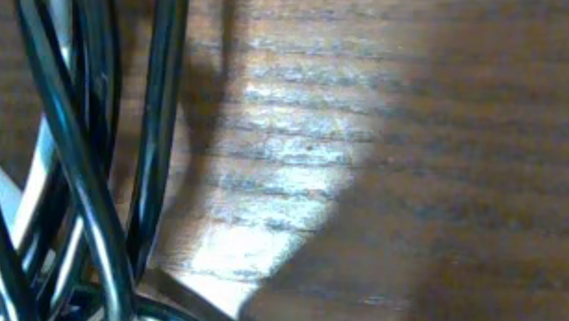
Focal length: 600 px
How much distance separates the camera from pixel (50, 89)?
0.088 m.
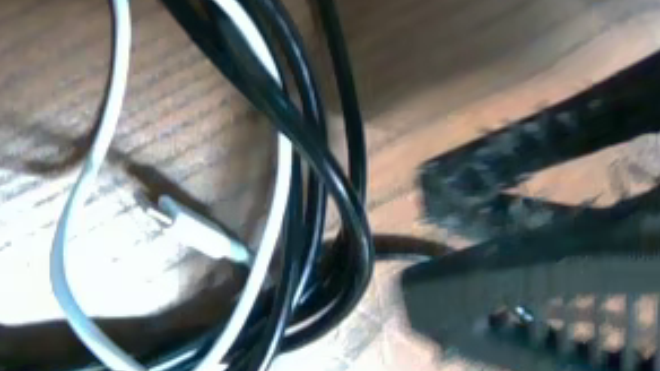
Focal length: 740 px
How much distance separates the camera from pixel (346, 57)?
0.170 m.
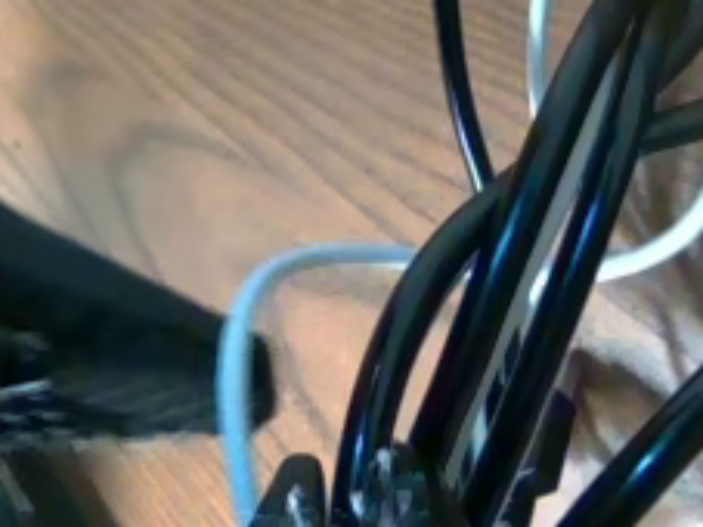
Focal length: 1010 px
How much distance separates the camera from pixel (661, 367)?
0.198 m.
